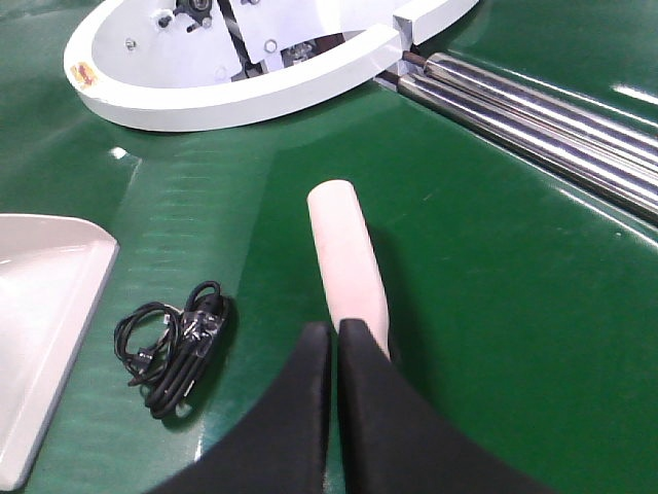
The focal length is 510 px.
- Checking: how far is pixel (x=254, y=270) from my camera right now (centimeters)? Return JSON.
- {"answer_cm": 42.8}
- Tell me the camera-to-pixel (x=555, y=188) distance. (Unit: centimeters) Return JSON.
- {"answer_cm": 41.6}
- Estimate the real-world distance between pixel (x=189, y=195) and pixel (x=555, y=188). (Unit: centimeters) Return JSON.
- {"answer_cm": 33.8}
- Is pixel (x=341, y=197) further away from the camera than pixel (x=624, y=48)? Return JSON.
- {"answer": false}
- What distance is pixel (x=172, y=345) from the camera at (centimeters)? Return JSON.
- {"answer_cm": 36.5}
